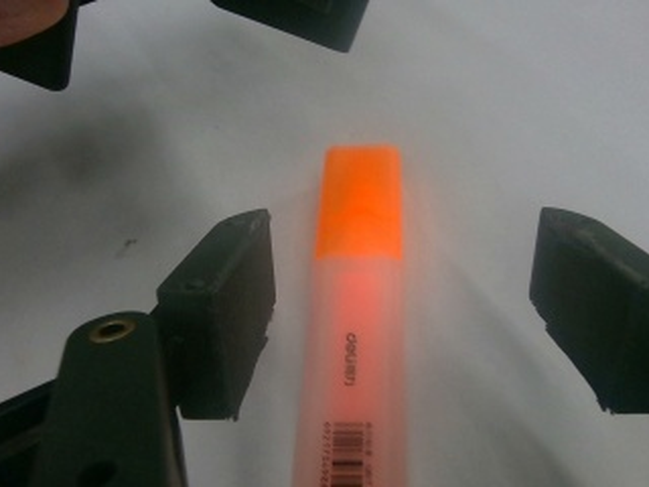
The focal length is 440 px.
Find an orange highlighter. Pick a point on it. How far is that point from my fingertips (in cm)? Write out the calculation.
Where the fingertips would meet: at (407, 269), depth ≈ 11.2 cm
Orange highlighter: at (359, 305), depth ≈ 10.9 cm
Forward = object depth - fingertip depth = 10.9 - 11.2 = -0.3 cm
Right of the fingertips ≈ -1.2 cm
Down from the fingertips ≈ 0.9 cm
Straight-line distance = √(forward² + right² + down²) = √((-0.3)² + (-1.2)² + 0.9²) = 1.5 cm
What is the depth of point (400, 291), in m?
0.12
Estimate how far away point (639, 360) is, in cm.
7.2
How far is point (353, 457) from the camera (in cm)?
9.1
